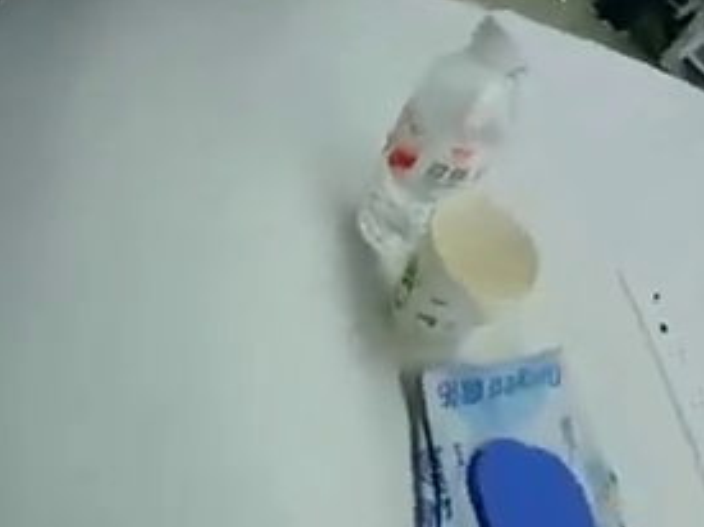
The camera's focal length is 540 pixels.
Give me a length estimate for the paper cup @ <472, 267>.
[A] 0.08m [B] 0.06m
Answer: [A] 0.08m
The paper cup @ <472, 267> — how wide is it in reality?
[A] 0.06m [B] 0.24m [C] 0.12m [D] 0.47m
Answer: [A] 0.06m
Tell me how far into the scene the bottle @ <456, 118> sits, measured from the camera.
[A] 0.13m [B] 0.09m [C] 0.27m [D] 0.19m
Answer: [C] 0.27m
